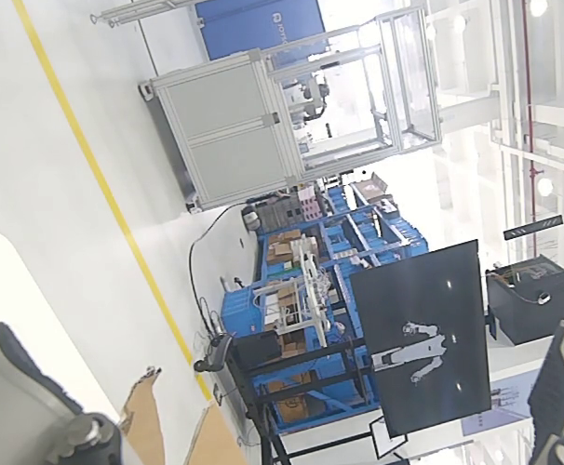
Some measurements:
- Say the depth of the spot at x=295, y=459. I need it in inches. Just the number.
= 148.9
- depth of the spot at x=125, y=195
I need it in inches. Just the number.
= 96.9
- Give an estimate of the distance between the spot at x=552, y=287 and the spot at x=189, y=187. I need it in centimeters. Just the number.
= 314.1
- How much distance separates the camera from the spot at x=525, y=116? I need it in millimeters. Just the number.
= 6765
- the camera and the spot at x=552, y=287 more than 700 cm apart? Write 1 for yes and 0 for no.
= 0
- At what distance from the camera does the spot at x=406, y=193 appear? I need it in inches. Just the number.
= 313.9
